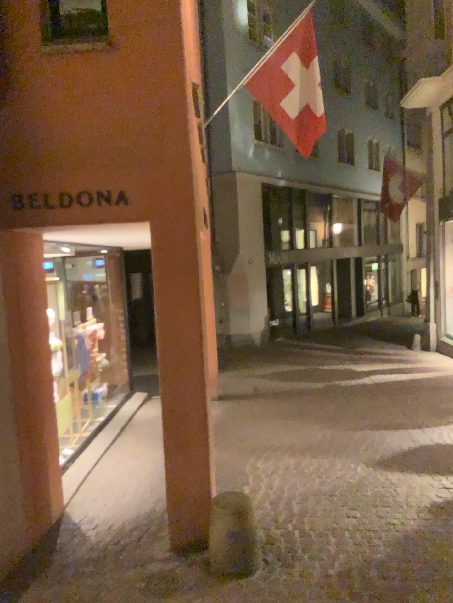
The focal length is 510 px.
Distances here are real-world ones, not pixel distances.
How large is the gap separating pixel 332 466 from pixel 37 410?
107 inches

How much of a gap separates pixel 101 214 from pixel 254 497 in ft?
8.47

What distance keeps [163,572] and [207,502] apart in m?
0.47

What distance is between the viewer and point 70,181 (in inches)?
122

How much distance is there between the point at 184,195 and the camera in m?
3.12

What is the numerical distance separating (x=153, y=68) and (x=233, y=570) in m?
3.03

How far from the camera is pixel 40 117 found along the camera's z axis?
306cm

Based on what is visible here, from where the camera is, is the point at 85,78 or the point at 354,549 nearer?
the point at 85,78

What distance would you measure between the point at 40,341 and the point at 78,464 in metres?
1.75

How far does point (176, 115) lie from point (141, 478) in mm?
3149

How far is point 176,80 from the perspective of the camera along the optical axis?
3.05 m

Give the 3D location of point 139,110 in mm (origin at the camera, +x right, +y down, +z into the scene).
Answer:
(-522, -1116, 3068)

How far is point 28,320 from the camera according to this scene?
11.2ft

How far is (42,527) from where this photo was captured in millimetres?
3570

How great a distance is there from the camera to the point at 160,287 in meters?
3.13

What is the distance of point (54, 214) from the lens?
10.2 feet

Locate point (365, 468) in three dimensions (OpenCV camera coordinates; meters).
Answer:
(1.30, 1.61, 4.69)

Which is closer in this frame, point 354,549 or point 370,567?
point 370,567

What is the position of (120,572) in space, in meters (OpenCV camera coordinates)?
(-0.63, 1.67, 3.04)

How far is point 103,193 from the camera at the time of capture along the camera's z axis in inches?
122
